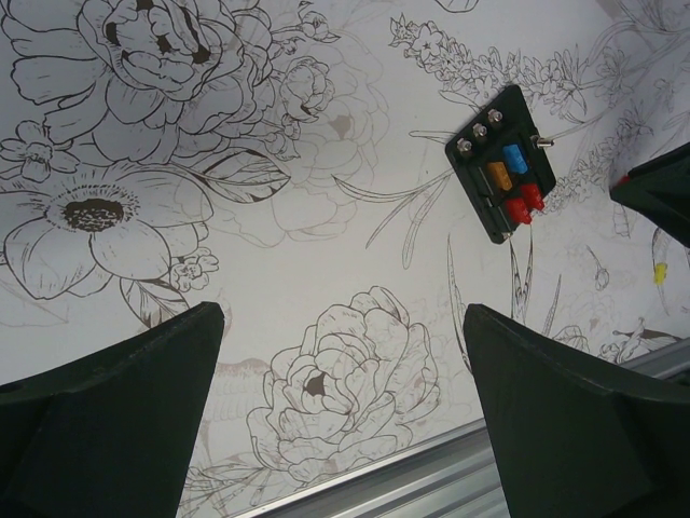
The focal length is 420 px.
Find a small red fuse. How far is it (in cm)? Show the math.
Pixel: (530, 191)
Edge pixels: (528, 183), (536, 210)
Size in the image = √((536 − 528)² + (210 − 183)²) = 28 px
Real size ≈ 1.9 cm
Distance = focal length × real size ÷ size in the image = 420 × 1.9 ÷ 28 = 28.5 cm
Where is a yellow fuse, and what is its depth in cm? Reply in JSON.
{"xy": [497, 167], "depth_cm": 25.2}
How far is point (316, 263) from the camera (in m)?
0.242
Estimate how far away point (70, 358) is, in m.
0.194
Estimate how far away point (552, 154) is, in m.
0.312
